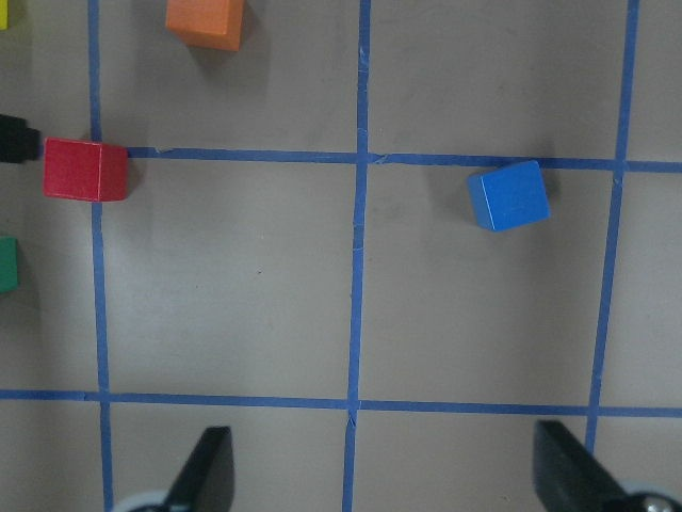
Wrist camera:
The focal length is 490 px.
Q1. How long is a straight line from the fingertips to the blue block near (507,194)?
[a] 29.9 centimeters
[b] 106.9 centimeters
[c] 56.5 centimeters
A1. [a] 29.9 centimeters

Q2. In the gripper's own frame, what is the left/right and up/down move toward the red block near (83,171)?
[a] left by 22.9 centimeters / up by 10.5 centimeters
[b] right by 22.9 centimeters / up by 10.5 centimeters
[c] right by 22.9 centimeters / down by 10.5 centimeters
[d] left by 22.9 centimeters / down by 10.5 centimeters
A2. [a] left by 22.9 centimeters / up by 10.5 centimeters

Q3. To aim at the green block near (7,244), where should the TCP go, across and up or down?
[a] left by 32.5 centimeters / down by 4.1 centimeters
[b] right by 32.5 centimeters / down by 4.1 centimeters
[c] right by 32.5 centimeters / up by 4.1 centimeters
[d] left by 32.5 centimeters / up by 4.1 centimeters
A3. [d] left by 32.5 centimeters / up by 4.1 centimeters

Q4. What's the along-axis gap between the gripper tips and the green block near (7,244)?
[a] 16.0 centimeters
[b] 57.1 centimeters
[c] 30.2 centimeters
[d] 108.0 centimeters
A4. [c] 30.2 centimeters

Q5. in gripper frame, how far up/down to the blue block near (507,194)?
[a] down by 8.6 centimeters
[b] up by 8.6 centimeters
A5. [b] up by 8.6 centimeters

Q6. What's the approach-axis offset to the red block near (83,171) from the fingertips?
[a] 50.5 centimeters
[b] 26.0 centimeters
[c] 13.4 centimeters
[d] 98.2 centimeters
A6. [b] 26.0 centimeters

